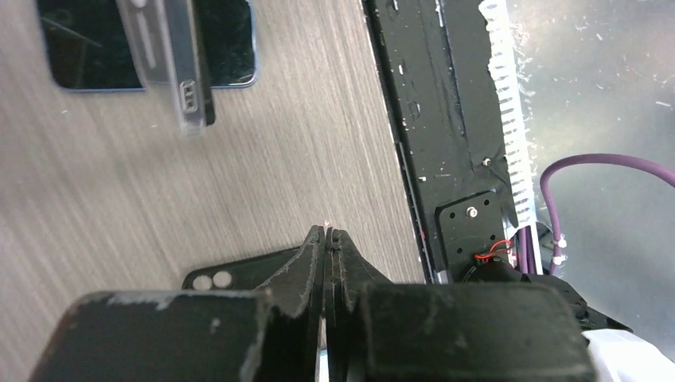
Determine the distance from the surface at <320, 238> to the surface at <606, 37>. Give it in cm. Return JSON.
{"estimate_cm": 40.6}
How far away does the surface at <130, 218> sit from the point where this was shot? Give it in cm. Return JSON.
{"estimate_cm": 28.5}
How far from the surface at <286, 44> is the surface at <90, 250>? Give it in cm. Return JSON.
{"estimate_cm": 23.6}
